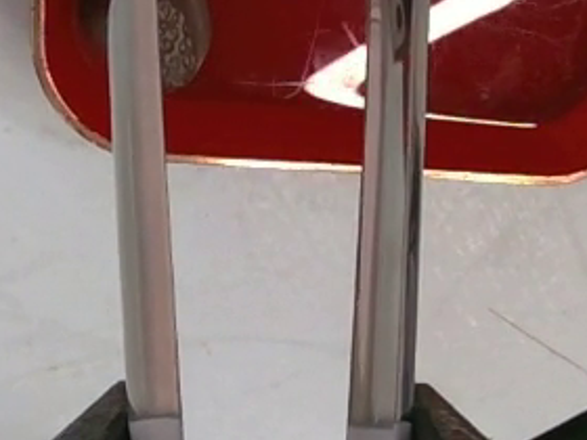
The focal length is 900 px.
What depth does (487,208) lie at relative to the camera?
286mm

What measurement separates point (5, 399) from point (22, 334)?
0.028 m

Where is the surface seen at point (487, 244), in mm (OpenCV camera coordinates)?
(63, 8, 293)

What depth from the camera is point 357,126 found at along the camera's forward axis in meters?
0.255

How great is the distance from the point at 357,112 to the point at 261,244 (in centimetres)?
5.1

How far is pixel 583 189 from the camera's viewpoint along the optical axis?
288mm

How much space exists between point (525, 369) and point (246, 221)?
126 millimetres

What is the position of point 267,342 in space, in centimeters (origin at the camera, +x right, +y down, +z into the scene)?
(-0.9, 4.1, 29.8)

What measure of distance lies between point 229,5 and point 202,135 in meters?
0.033

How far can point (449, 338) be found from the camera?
0.312m

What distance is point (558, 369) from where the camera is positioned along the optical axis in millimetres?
331

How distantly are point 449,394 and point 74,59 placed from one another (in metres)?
0.185

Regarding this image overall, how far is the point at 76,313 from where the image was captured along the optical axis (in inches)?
10.92

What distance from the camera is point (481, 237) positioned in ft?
0.956

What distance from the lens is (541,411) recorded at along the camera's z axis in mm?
342

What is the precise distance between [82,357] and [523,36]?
6.50 inches

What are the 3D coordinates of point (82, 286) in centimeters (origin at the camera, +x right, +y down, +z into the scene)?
(-6.4, 2.0, 27.3)

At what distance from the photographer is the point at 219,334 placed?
0.292 metres
